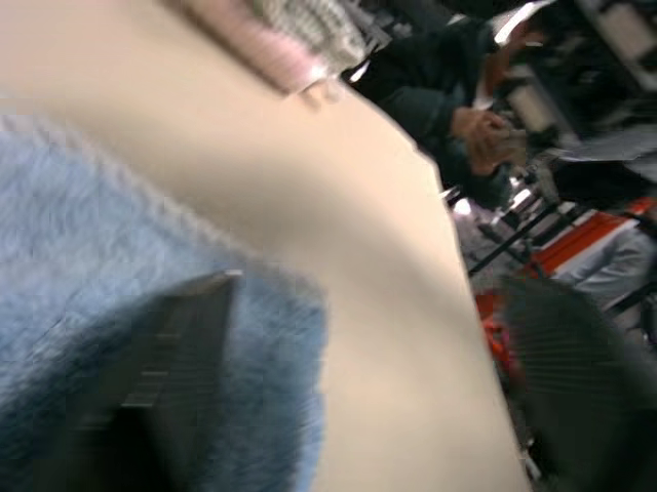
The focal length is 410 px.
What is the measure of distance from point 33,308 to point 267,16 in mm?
340

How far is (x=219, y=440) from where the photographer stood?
0.283ft

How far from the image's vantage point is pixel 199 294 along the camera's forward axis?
7.7 cm

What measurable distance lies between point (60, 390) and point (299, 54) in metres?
0.38

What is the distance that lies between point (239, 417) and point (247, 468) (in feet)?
0.04

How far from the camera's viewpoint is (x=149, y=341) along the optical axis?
6.4 cm

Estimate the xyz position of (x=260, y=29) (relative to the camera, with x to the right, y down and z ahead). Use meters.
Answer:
(-0.060, -0.193, 0.354)

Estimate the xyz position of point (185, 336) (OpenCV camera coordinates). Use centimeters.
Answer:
(-2.4, 1.5, 6.9)

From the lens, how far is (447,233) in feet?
1.39

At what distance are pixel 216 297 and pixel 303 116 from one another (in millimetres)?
338

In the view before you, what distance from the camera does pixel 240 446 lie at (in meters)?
0.09

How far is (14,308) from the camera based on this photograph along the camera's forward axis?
0.08 m

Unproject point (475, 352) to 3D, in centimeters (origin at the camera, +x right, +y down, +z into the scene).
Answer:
(10.1, 7.2, 27.5)

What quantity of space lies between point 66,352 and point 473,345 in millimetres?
257

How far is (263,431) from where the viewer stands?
9.7 centimetres

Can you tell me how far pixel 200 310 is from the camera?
0.249ft

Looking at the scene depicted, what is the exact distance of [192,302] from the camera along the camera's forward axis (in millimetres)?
74

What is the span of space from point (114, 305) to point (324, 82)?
0.40 meters
